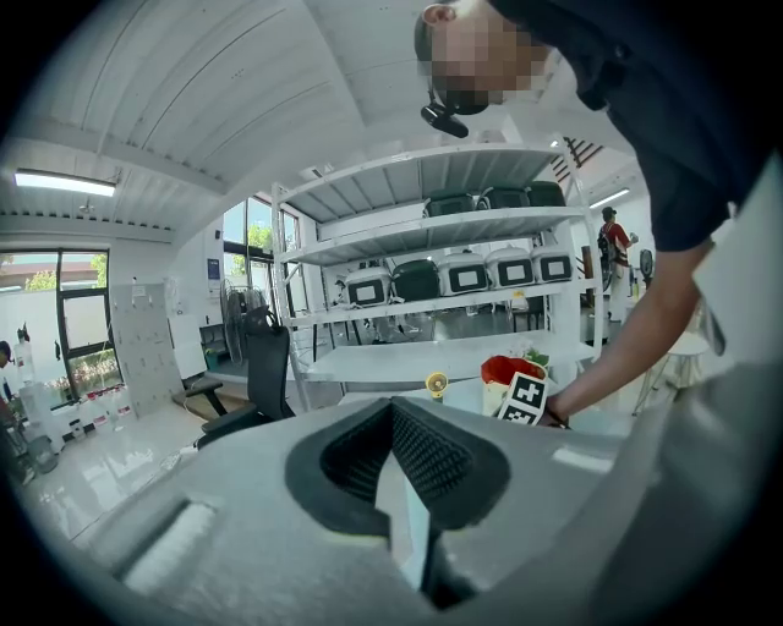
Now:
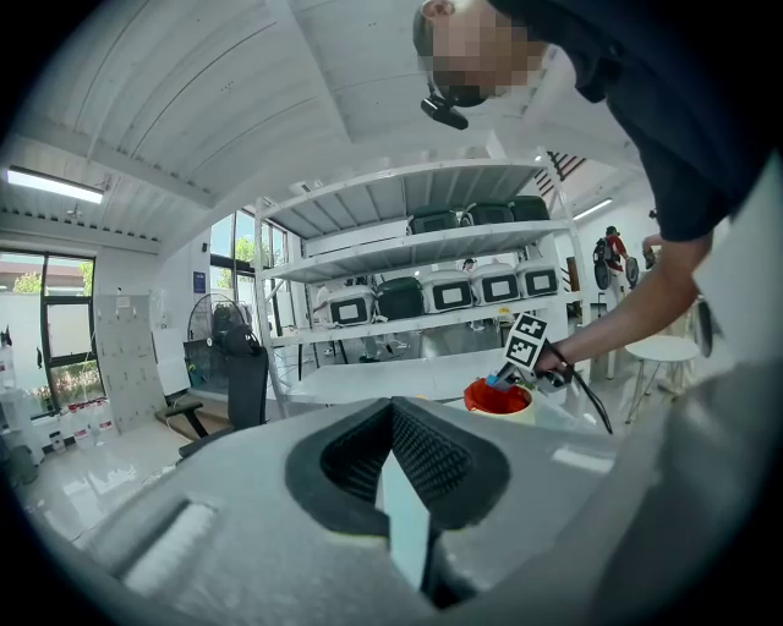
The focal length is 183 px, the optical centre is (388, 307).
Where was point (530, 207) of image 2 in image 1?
[546, 192]
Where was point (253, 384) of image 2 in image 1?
[272, 365]
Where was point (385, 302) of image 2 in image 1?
[402, 284]
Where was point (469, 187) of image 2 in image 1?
[485, 171]
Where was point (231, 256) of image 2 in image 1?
[244, 242]
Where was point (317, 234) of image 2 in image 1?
[332, 217]
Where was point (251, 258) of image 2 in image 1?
[263, 244]
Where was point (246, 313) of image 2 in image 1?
[260, 298]
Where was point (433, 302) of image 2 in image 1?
[449, 285]
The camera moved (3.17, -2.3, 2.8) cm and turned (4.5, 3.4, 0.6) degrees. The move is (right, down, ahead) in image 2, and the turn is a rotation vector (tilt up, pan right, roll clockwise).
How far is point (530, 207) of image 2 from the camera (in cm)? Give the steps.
Same point in image 1: (546, 192)
Lens distortion: too large to triangulate
Depth by eye ≈ 89.2 cm
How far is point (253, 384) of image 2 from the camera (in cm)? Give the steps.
Same point in image 1: (272, 365)
Lens distortion: too large to triangulate
Depth by eye ≈ 76.9 cm
